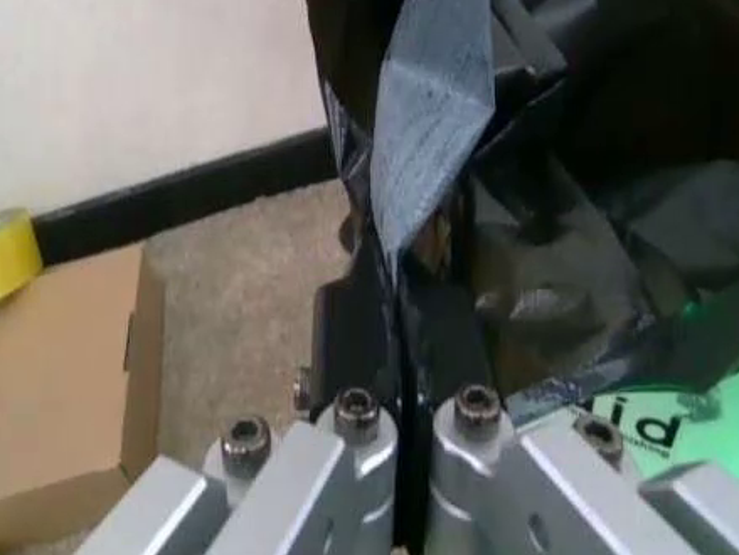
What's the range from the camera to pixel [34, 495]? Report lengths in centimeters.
I'd say 38.6 cm.
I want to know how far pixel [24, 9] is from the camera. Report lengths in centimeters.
Its depth is about 46.2 cm.
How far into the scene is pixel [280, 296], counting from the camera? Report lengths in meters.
Maybe 0.541 m.
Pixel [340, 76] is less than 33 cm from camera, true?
yes
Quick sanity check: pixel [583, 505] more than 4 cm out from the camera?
yes
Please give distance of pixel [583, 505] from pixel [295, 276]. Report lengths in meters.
I get 0.495 m.
